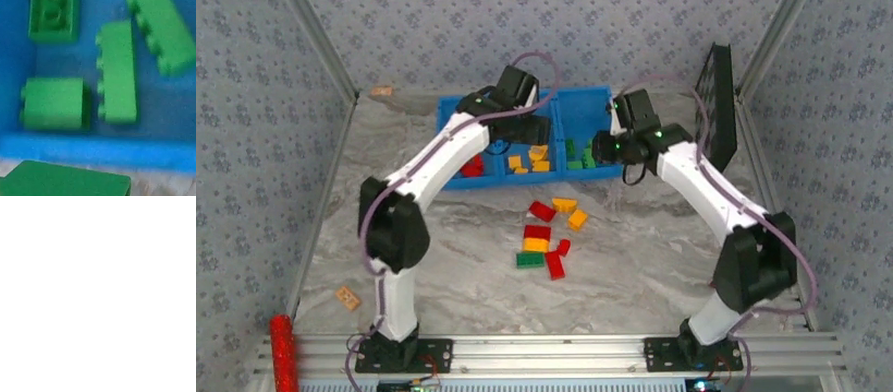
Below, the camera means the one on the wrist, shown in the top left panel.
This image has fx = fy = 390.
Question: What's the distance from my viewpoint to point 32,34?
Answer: 10.5 inches

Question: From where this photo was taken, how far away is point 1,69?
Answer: 8.9 inches

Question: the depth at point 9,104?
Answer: 9.4 inches

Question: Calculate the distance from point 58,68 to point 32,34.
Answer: 1.3 inches

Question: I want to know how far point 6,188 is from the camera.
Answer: 3.4 inches

